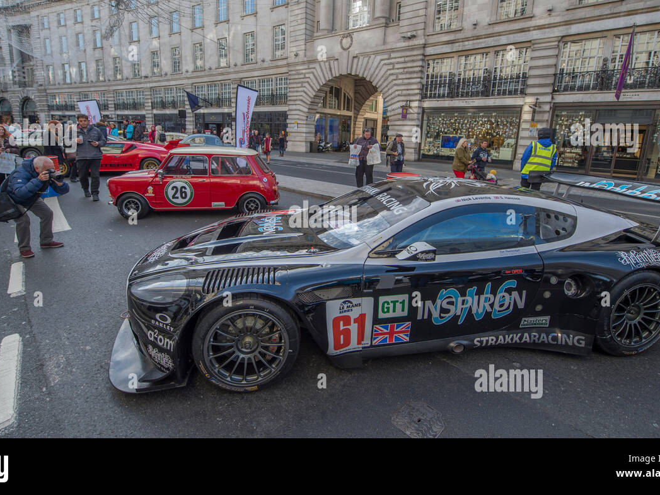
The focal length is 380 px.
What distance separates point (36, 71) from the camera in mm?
52274

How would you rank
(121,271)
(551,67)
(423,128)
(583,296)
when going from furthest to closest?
(423,128), (551,67), (121,271), (583,296)

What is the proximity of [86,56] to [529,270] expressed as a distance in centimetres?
5880

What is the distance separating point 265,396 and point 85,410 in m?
1.17

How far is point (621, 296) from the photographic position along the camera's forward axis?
3.14 m

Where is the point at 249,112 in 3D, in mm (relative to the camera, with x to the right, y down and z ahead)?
(-3064, -5104, 14435)

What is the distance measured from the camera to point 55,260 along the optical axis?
5.35 metres

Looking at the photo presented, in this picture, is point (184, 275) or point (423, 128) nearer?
point (184, 275)

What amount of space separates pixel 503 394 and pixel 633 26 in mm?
19942

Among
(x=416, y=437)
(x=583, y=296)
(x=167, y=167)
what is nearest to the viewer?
(x=416, y=437)

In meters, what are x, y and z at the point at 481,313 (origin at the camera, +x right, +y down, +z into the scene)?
(1.16, 0.51, 2.97)

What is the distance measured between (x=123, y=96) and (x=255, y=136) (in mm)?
27653

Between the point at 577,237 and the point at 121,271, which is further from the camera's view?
the point at 121,271

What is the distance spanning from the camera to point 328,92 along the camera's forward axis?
33317 millimetres

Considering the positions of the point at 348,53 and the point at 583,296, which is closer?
the point at 583,296

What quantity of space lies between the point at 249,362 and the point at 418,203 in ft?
5.82

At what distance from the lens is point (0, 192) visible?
16.9 feet

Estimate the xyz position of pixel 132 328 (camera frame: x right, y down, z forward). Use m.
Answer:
(-1.45, 0.60, 2.78)

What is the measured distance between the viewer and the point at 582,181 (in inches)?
162

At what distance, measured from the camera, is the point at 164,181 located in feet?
25.0

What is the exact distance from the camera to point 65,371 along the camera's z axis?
9.51 feet

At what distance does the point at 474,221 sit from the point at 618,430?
64.4 inches

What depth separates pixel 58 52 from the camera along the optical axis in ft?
152
